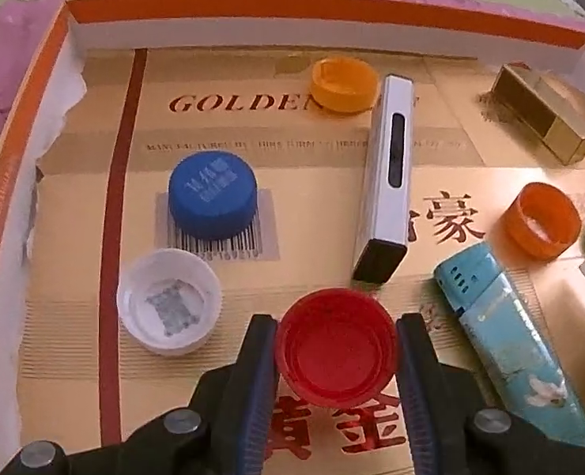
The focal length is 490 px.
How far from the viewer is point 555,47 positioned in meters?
0.24

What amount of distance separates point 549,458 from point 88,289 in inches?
5.27

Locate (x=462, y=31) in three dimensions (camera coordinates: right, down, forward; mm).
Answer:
(90, -110, 231)

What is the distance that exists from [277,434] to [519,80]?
0.644 ft

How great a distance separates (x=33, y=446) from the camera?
73 mm

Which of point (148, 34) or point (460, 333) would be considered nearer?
point (460, 333)

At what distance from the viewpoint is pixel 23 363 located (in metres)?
0.13

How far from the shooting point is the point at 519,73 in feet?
0.71

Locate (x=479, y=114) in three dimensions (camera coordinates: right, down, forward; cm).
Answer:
(9.0, -5.9, 21.8)

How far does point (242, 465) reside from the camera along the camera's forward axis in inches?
2.96

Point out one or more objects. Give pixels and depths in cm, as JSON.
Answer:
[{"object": "red bottle cap", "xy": [335, 344], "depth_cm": 12.1}, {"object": "orange-rimmed tray", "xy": [330, 16], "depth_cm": 21.8}, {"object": "gold lighter", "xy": [545, 111], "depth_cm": 20.5}, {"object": "white cap", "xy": [169, 301], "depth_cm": 13.9}, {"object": "blue cap", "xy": [213, 193], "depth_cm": 15.2}, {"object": "teal lighter", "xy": [511, 335], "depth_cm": 13.9}]

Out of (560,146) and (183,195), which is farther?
(560,146)

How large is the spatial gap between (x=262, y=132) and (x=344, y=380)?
112 mm

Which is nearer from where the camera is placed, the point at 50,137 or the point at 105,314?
the point at 105,314

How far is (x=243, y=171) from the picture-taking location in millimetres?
159

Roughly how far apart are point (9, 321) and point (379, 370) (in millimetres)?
112

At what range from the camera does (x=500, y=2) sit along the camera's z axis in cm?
30.8

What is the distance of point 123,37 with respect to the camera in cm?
21.0
